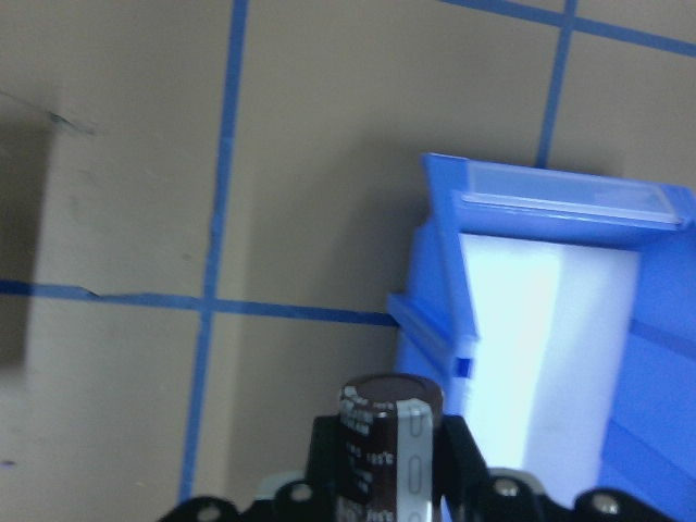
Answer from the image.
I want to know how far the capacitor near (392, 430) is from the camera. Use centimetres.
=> 13.4
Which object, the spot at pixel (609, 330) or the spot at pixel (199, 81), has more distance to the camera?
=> spot at pixel (609, 330)
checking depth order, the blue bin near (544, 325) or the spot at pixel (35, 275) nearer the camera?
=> spot at pixel (35, 275)
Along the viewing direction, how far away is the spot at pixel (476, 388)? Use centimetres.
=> 39.5
